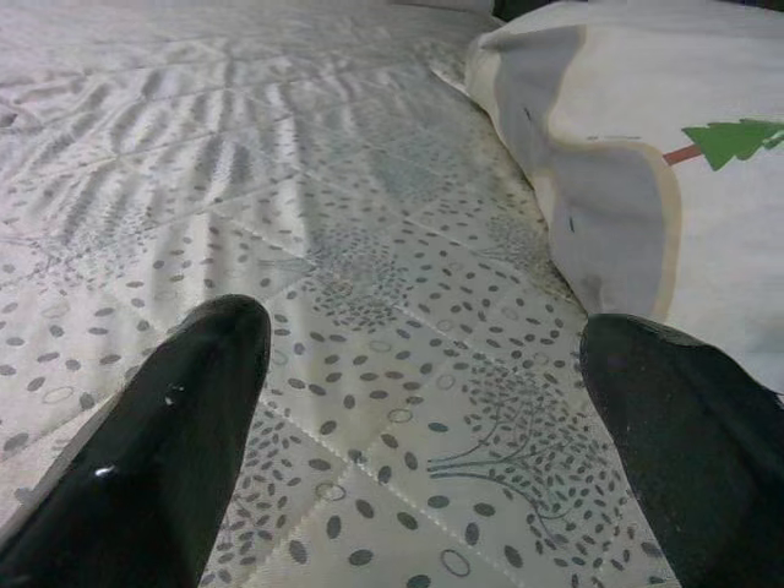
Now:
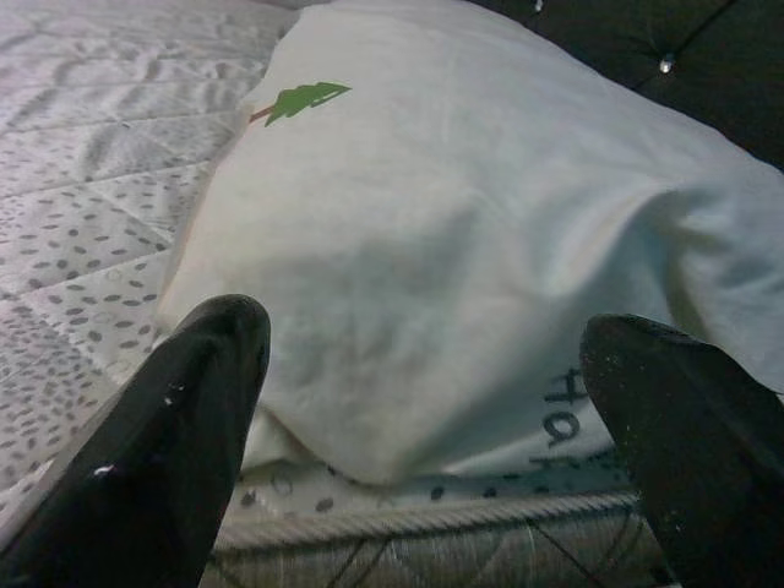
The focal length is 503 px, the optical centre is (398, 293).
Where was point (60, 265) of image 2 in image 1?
[468, 307]
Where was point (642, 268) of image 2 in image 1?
out of view
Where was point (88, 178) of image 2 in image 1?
[404, 212]
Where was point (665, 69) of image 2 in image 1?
out of view
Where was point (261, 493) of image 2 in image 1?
out of view
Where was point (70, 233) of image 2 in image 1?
[444, 272]
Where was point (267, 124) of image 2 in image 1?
[716, 168]
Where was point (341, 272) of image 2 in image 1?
out of view
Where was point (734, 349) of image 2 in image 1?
out of view
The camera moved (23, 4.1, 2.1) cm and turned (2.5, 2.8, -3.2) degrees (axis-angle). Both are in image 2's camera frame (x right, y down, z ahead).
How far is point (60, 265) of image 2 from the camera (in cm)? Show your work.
Same point in image 1: (468, 307)
Lens distortion: small
Corrected for the turn = (468, 307) rotated by (-2.5, -2.8, 3.2) degrees = (442, 332)
Parallax in x = 442 - 60 = 382 px
Pixels from centre = 442 - 398 = 44 px
Depth = (focal length * move right - pixels from centre * move ahead) / parallax = (503 * 23 - 44 * 2.1) / 382 = (11569 - 92.4) / 382 = 11476.6 / 382 = 30.0 cm
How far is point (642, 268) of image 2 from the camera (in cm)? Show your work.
Same point in image 1: out of view, so can't triangulate
Depth by eye ≈ 19.5 cm
